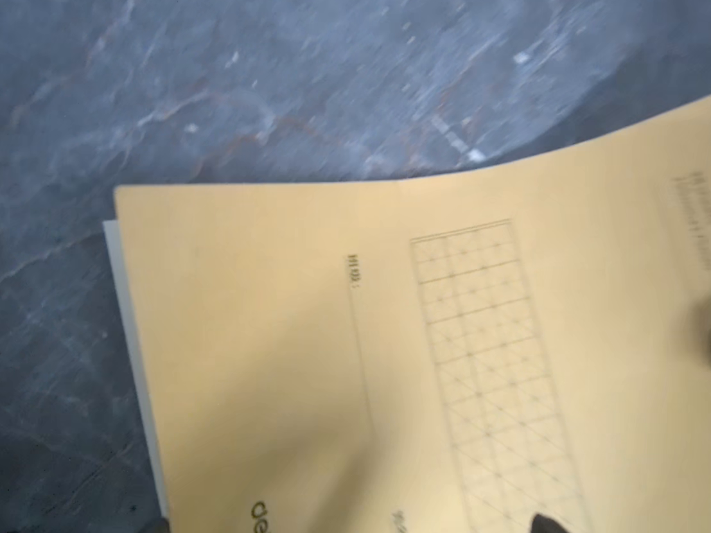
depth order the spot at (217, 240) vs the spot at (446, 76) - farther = The spot at (446, 76)
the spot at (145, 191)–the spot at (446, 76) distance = 4.6 inches
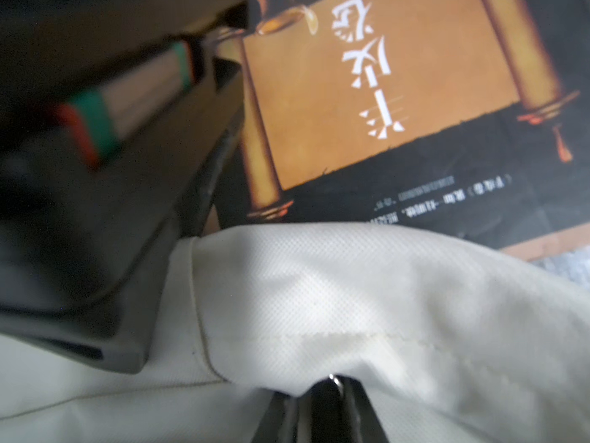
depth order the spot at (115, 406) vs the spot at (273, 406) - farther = The spot at (115, 406)
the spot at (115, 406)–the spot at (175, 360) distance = 1.1 inches
